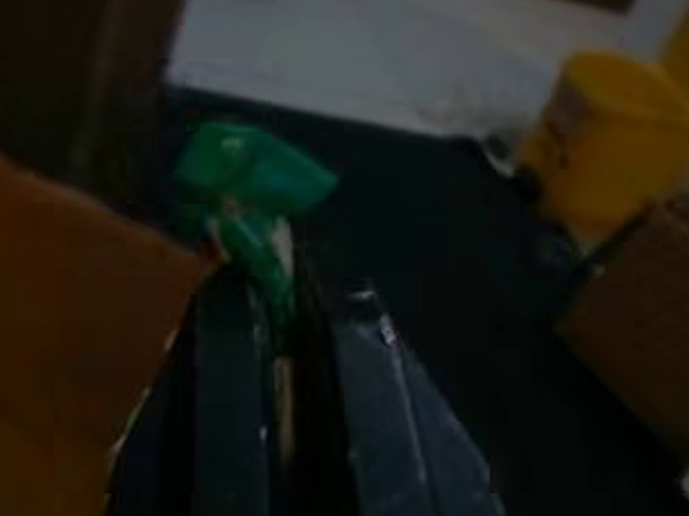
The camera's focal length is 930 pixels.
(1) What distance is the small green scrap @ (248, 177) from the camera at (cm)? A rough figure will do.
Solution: 10 cm.
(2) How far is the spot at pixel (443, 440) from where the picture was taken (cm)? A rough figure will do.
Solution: 8 cm.
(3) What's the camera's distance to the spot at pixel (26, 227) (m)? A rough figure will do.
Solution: 0.42 m.
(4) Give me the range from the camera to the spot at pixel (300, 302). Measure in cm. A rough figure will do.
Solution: 9 cm.
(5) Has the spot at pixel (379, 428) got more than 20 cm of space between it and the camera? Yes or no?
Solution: No.
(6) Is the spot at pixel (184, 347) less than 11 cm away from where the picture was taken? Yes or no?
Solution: Yes.
